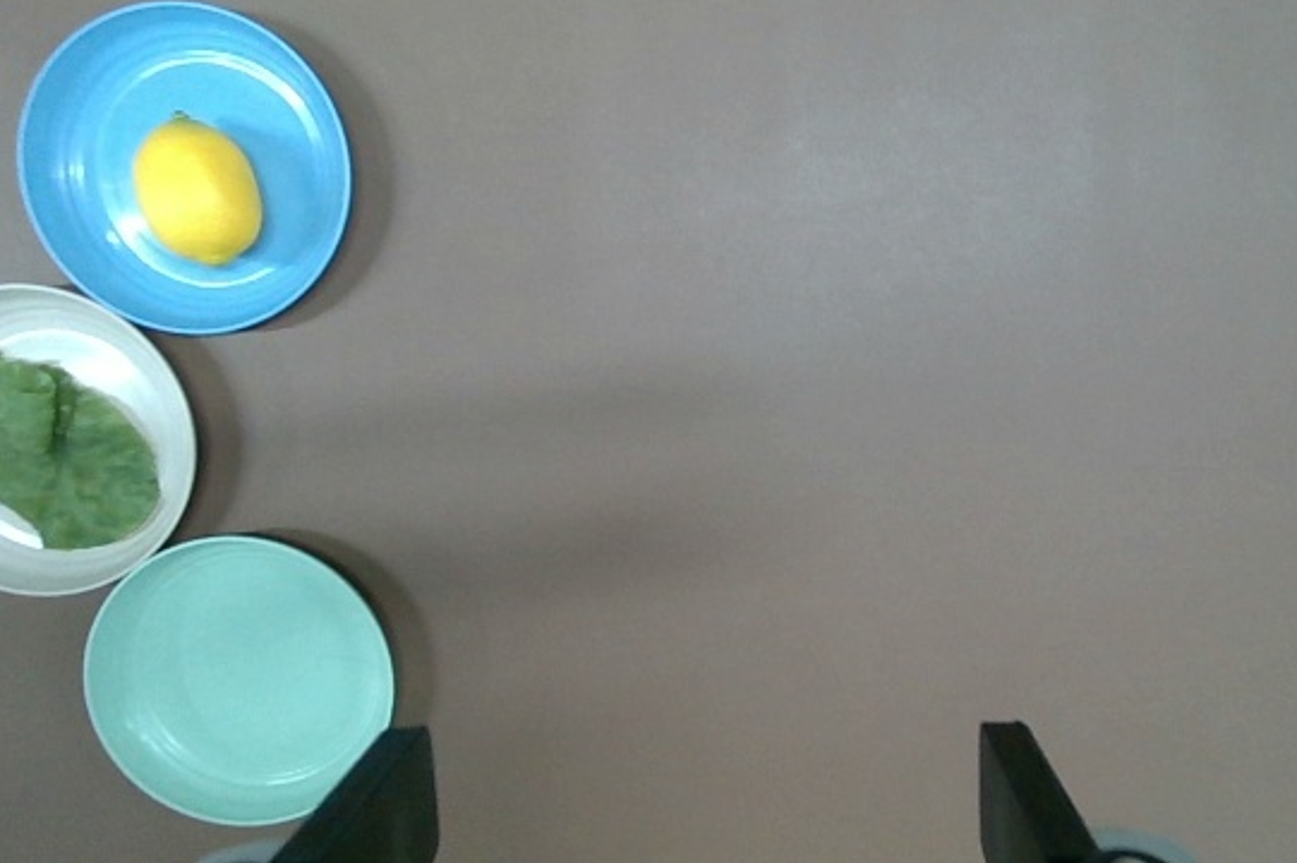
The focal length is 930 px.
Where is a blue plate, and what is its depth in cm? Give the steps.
Position in the image: (92, 104)
Endpoints: (185, 1), (185, 334)
Apparent span = 334 - 1 = 333 px
Real span: about 19.9 cm
Depth = focal length * real span / apparent span = 930 * 19.9 / 333 = 55.6 cm
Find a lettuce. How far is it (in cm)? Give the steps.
Position in the image: (77, 461)
Endpoints: (79, 382), (79, 547)
Apparent span = 547 - 382 = 165 px
Real span: about 10.8 cm
Depth = focal length * real span / apparent span = 930 * 10.8 / 165 = 60.9 cm
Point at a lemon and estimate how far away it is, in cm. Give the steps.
Position in the image: (195, 190)
Endpoints: (155, 236), (241, 150)
Apparent span = sqrt((241 - 155)^2 + (236 - 150)^2) = 122 px
Real span: about 7.0 cm
Depth = focal length * real span / apparent span = 930 * 7.0 / 122 = 53.4 cm
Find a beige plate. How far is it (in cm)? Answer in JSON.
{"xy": [99, 346], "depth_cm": 58.4}
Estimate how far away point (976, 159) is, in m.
0.59
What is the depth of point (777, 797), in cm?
64.9
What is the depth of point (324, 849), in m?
0.11
